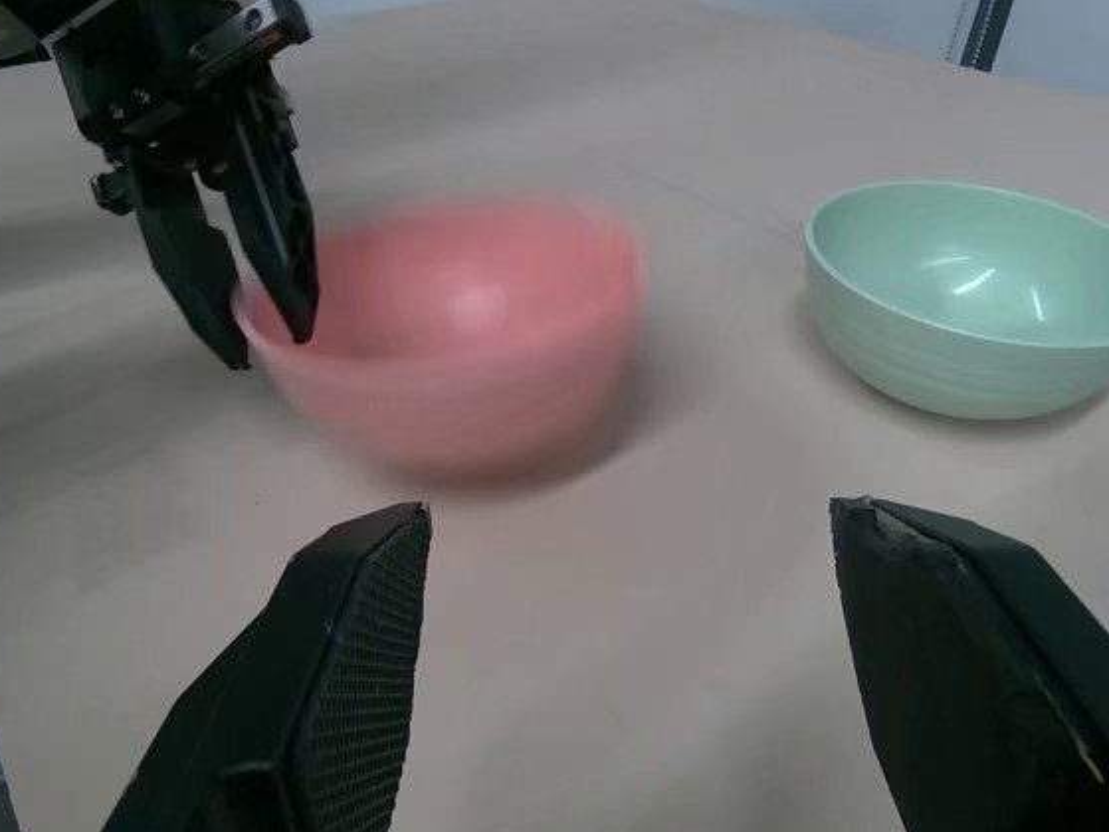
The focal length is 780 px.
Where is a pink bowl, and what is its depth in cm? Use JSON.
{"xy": [446, 304], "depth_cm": 30.0}
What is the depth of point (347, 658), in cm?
6.8
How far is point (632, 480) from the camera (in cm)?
26.9
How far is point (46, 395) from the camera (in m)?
0.311
